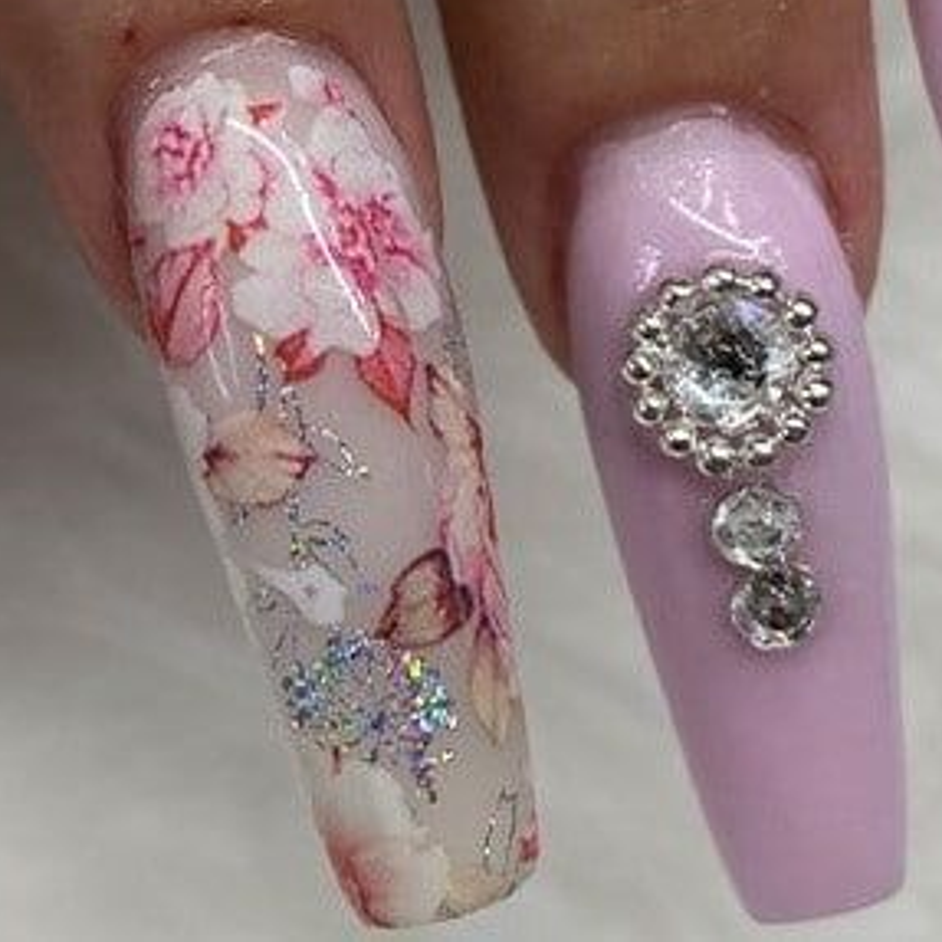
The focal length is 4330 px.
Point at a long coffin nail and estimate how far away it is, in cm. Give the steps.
Pixel: (336, 461)
Endpoints: (224, 34), (461, 914)
Size in the image = √((461 − 224)² + (914 − 34)²) = 911 px
Actual size ≈ 4.1 cm
Depth = focal length × actual size ÷ size in the image = 4330 × 4.1 ÷ 911 = 19.5 cm
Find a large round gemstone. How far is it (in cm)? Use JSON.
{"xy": [730, 359], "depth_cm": 19.5}
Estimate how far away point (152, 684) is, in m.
0.234
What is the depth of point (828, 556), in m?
0.197
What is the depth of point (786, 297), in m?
0.198
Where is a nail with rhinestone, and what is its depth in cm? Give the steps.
Pixel: (749, 516)
Endpoints: (671, 116), (828, 910)
Size in the image = √((828 − 671)² + (910 − 116)²) = 809 px
Actual size ≈ 3.7 cm
Depth = focal length × actual size ÷ size in the image = 4330 × 3.7 ÷ 809 = 19.8 cm
